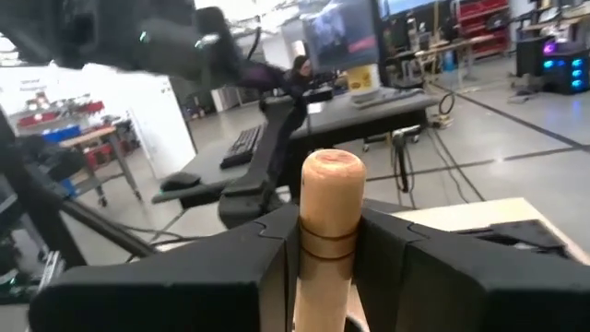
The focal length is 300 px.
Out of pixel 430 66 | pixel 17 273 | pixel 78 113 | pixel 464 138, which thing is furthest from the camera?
pixel 430 66

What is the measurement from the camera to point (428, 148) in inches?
128.21

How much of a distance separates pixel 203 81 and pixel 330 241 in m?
0.30

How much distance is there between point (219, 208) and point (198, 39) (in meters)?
0.22

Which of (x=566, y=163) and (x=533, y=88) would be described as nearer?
(x=566, y=163)

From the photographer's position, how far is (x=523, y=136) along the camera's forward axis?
295.2 cm

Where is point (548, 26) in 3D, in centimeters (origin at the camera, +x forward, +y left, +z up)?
(408.5, -348.8, 194.3)

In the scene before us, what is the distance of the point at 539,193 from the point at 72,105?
5016mm

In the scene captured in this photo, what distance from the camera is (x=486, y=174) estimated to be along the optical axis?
244.9cm

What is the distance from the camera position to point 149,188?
3796 mm

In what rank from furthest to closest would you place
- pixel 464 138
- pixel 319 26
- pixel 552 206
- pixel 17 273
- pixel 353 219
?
pixel 464 138
pixel 552 206
pixel 319 26
pixel 17 273
pixel 353 219

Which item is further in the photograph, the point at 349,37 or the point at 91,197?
the point at 91,197

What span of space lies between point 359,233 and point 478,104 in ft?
16.41

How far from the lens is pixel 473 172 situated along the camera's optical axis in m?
2.54

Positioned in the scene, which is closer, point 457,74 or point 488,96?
point 488,96

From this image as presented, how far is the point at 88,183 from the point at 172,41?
399.1cm

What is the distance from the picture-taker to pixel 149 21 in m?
0.27

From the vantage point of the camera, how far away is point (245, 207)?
0.41 metres

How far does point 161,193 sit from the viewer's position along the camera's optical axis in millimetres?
796

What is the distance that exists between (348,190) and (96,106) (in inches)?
187.93

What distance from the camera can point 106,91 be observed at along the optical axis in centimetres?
397.5

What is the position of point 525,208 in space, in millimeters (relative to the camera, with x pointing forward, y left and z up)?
(473, -369, -67)

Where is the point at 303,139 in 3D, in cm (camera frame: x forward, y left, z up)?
(76.5, -2.1, 7.0)
